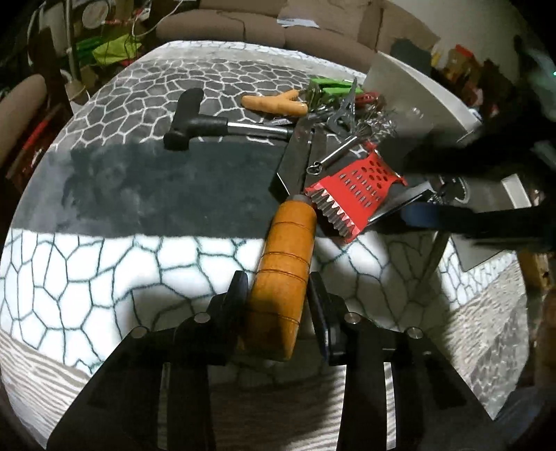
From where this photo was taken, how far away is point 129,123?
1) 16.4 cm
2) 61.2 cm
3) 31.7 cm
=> 1
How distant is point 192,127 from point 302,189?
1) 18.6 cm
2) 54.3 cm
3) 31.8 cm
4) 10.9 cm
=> 4
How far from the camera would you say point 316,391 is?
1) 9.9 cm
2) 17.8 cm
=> 1
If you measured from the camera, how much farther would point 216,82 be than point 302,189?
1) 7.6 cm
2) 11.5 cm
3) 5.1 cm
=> 1
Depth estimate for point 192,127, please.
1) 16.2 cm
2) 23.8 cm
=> 1
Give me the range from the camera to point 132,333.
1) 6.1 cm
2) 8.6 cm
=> 1
